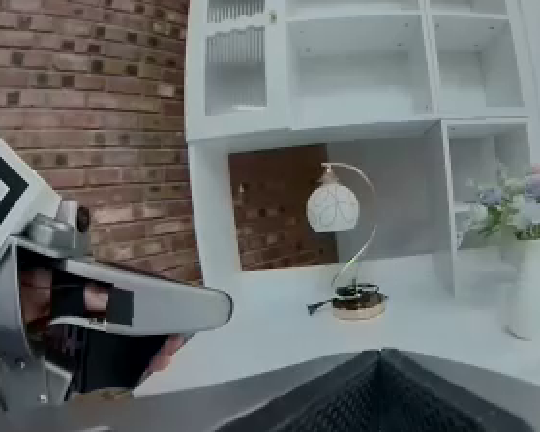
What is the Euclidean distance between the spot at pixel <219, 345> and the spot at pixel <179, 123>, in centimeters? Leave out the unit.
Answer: 79.5
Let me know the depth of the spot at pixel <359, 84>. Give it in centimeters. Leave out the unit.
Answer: 95.2
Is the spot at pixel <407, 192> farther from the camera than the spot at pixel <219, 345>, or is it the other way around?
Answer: spot at pixel <407, 192>
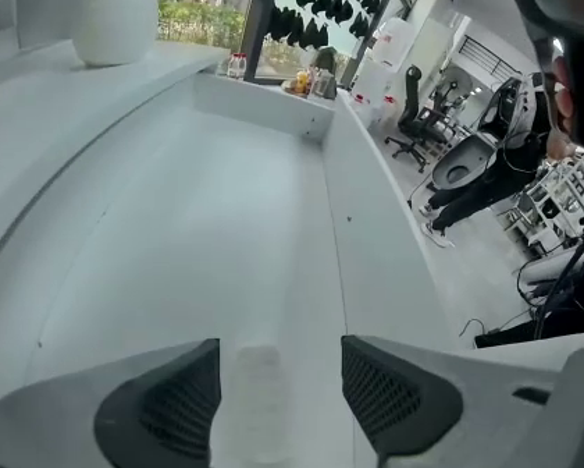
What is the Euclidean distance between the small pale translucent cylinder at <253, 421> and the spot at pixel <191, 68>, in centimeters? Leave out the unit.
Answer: 37.6
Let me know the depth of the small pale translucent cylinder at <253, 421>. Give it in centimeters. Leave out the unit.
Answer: 12.4
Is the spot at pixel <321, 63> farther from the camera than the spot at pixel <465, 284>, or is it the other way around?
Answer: spot at pixel <321, 63>
